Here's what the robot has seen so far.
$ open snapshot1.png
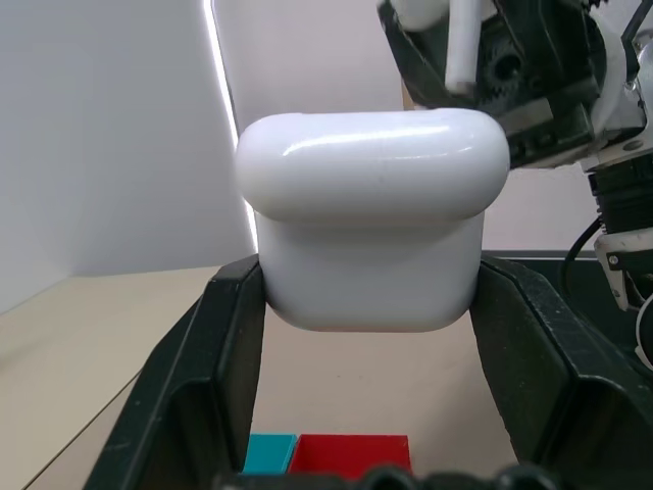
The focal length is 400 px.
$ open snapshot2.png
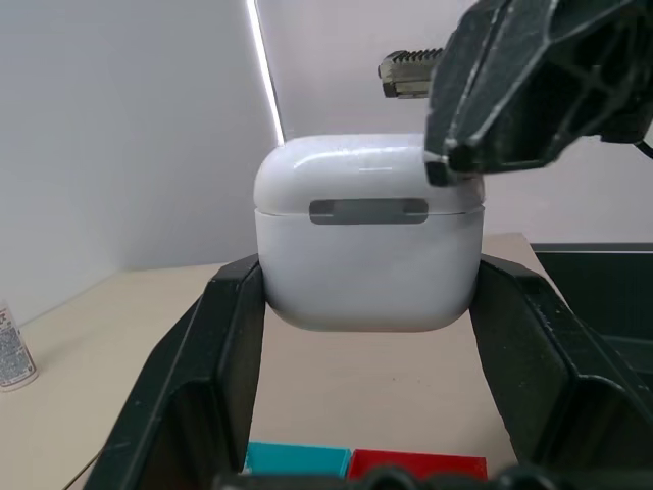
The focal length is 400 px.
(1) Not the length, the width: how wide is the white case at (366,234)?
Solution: 46 mm
